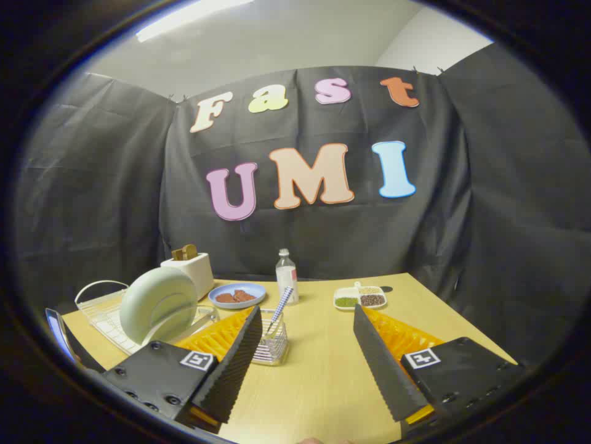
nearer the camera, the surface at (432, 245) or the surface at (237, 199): the surface at (432, 245)
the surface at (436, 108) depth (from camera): 28.2 inches
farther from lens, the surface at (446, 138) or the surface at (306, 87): the surface at (306, 87)
